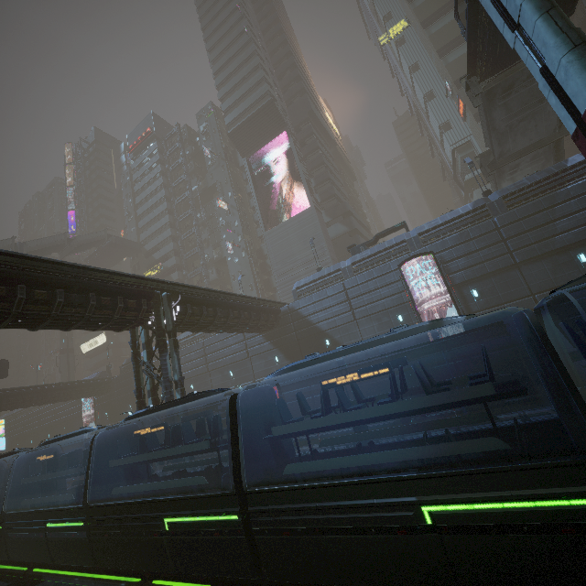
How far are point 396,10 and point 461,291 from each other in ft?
177

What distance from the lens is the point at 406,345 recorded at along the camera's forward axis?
22.9 meters

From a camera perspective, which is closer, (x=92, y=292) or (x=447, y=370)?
(x=92, y=292)

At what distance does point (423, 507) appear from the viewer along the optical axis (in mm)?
6023

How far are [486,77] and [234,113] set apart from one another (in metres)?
39.2

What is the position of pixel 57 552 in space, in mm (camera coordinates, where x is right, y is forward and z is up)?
(-10253, 12742, -11289)

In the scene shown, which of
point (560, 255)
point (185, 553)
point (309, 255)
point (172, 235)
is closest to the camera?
point (185, 553)

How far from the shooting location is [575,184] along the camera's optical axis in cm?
1897

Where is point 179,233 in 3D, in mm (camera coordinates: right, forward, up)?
(-21411, 55031, 11092)

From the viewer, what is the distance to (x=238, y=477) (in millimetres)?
8609

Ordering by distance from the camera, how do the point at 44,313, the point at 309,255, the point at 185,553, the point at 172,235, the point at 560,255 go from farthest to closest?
the point at 172,235
the point at 309,255
the point at 560,255
the point at 44,313
the point at 185,553

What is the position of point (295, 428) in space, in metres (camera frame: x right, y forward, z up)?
(0.06, 7.95, -3.69)

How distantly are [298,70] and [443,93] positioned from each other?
2412 cm

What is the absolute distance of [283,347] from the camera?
28.6m

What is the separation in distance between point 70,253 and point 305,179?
1705 inches

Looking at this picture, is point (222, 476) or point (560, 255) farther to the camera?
point (560, 255)

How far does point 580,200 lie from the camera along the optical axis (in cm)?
1873

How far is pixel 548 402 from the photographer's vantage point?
16.4 m

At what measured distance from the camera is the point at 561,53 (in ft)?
30.5

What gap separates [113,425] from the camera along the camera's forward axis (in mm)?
40469

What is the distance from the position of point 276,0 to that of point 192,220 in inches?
2027

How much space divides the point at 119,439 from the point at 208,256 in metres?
43.9
